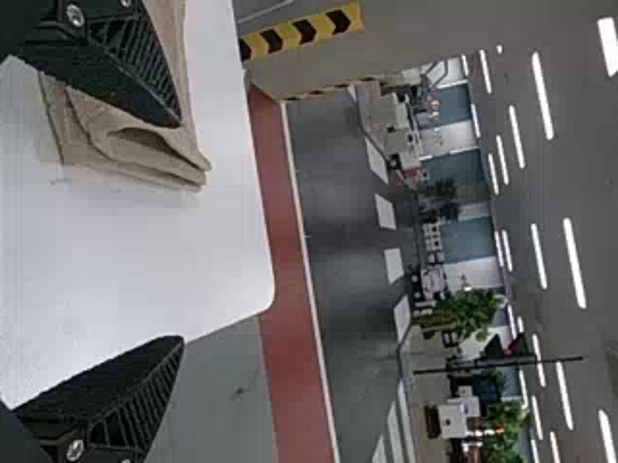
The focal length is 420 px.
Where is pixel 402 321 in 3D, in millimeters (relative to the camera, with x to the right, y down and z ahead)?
(1617, 1544, 7098)

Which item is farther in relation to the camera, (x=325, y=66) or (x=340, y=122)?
(x=340, y=122)

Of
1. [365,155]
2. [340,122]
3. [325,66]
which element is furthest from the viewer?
[365,155]

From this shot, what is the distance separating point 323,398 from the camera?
3052 mm

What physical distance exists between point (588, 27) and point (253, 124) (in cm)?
354.2

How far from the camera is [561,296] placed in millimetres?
6593

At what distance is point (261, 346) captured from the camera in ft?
7.398

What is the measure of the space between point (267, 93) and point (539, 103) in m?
5.001

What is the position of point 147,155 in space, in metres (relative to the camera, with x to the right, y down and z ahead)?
(-0.129, -0.061, 0.349)

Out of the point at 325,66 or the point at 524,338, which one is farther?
the point at 524,338

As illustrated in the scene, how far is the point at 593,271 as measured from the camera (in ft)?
15.930

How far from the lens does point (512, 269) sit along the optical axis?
9845 millimetres

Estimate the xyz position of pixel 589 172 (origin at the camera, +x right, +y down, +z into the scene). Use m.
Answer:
(3.169, -0.666, 4.430)

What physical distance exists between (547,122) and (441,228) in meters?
5.551

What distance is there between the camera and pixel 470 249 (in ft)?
35.188

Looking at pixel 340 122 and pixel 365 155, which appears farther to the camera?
pixel 365 155

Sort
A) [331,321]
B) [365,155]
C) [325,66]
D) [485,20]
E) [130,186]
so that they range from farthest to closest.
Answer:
[365,155]
[331,321]
[325,66]
[485,20]
[130,186]

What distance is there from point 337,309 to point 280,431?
148.6cm

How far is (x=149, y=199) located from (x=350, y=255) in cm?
419.3

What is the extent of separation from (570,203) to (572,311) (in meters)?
1.861

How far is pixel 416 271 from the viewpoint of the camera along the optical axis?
10.082 metres

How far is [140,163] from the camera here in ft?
1.121

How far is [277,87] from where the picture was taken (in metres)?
2.821
